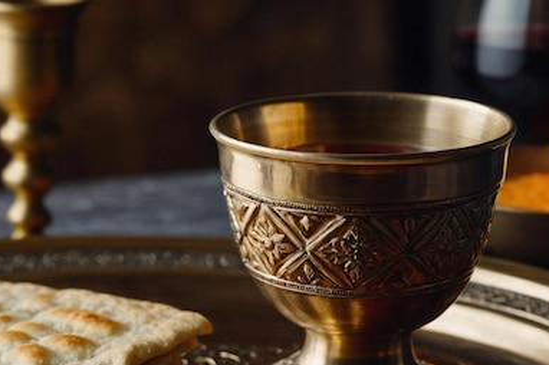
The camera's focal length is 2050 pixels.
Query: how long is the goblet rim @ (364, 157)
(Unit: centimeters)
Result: 8.6 cm
